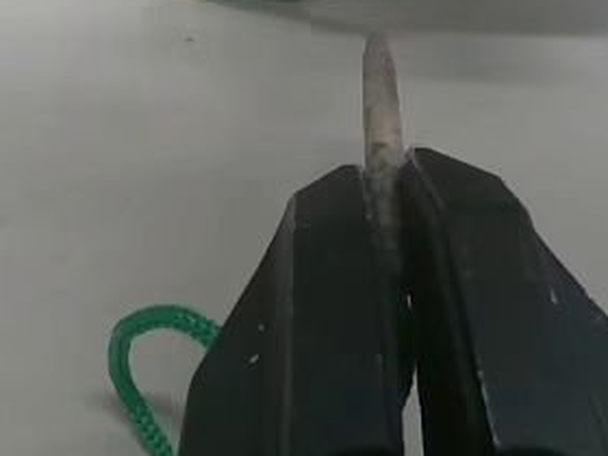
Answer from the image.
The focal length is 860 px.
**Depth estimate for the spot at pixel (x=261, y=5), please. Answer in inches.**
~6.7 in

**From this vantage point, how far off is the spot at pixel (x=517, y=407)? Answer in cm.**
~6.3 cm

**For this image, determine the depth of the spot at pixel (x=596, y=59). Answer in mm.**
~168 mm

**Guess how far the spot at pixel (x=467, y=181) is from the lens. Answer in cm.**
~8.5 cm

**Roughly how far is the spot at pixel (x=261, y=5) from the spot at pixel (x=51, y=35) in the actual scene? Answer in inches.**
~1.6 in

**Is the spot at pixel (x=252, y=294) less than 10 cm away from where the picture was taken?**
Yes

